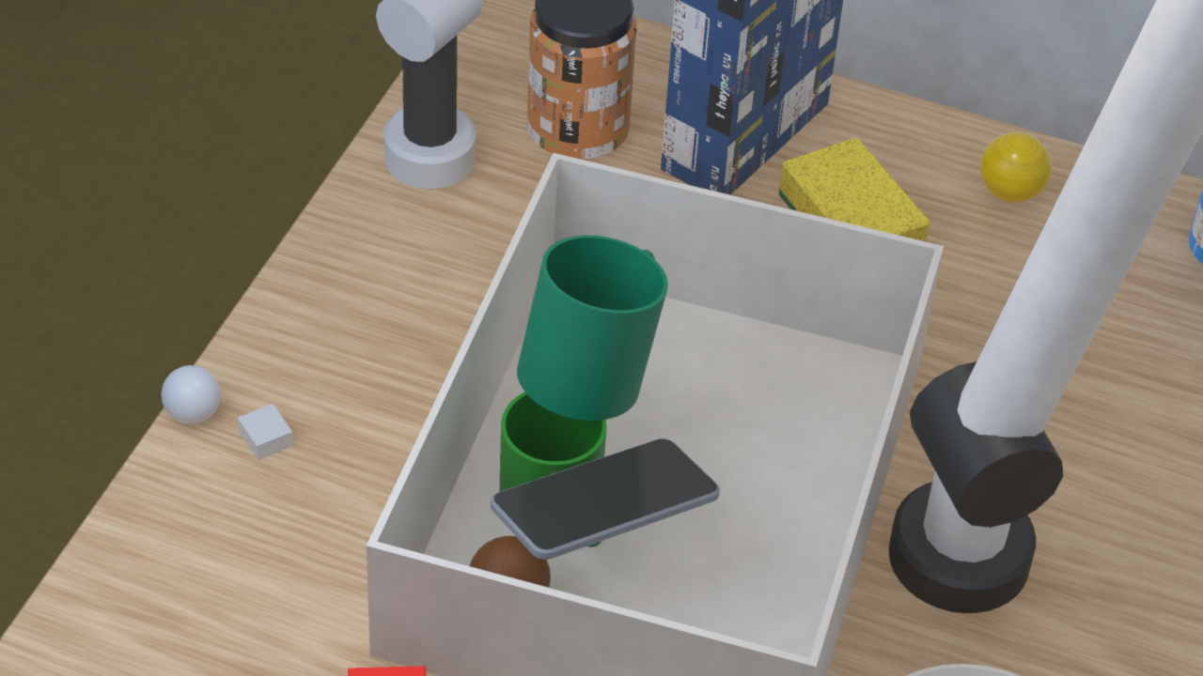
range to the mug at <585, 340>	1.73 m.
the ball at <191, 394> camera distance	1.85 m.
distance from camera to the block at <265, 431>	1.86 m.
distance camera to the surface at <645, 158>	2.10 m.
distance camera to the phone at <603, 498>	1.73 m.
